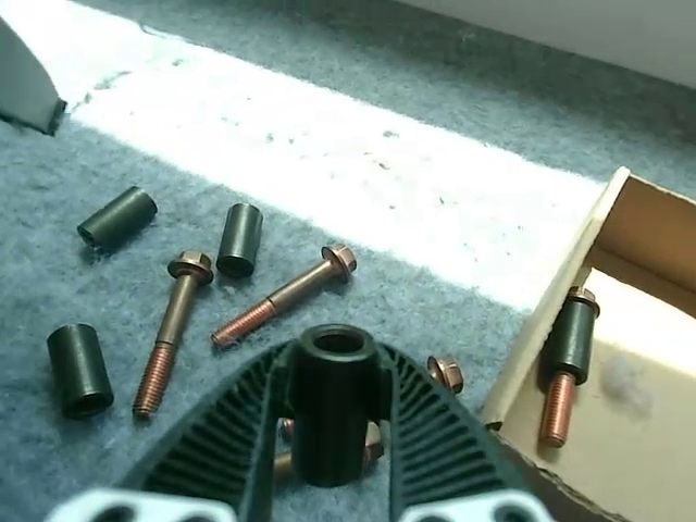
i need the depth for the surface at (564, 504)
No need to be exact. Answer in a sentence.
From where the picture was taken, the surface at (564, 504) is about 6 inches away.

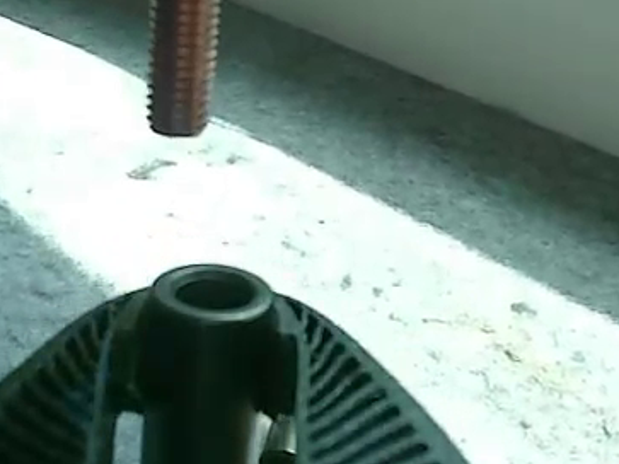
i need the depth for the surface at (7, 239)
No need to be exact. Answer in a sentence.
From where the picture was taken, the surface at (7, 239) is about 13 inches away.

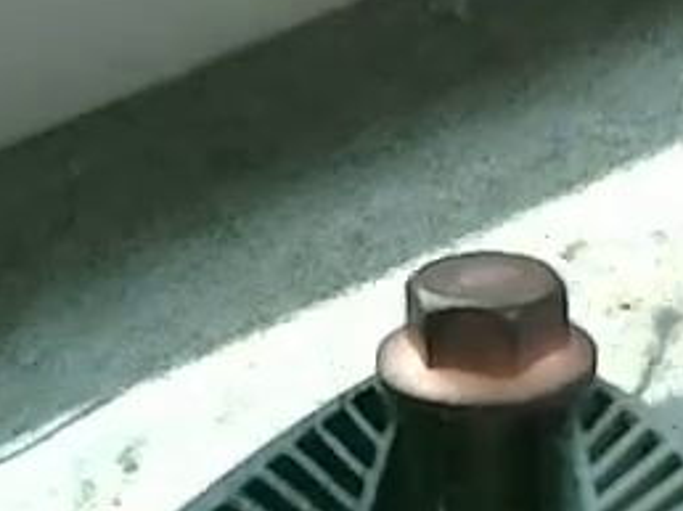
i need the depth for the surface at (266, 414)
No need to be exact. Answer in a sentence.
From where the picture was taken, the surface at (266, 414) is about 16 inches away.

